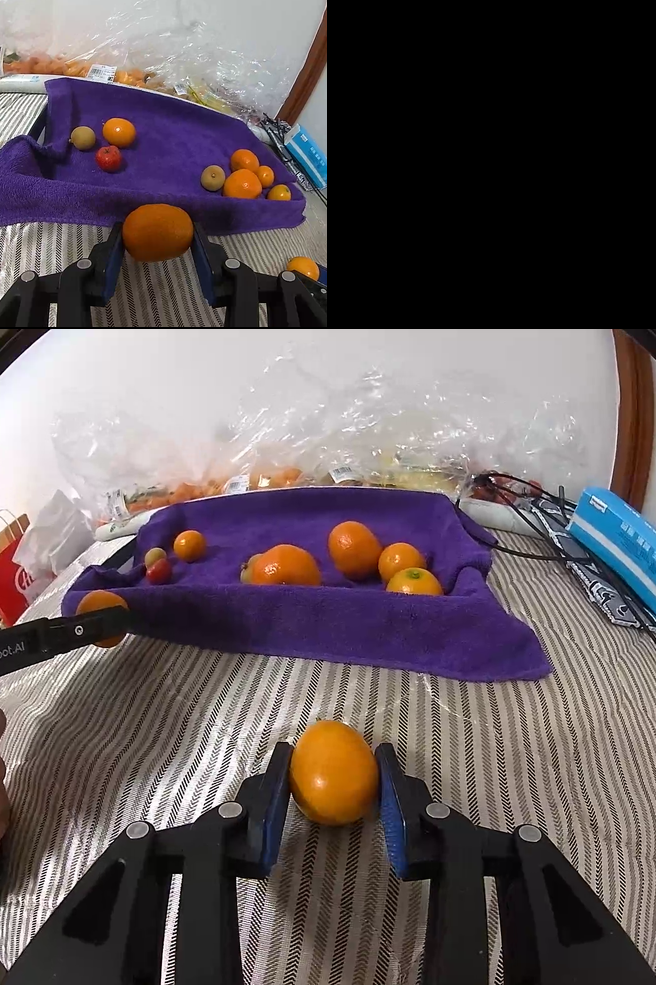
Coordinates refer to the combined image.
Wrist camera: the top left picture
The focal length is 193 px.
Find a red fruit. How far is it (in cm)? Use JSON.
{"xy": [108, 158], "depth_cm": 16.9}
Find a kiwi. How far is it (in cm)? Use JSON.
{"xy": [213, 177], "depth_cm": 19.7}
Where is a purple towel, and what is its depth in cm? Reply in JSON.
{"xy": [161, 136], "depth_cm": 25.9}
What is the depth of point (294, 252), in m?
0.19
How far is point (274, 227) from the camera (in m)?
0.21
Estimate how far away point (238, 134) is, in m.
0.33
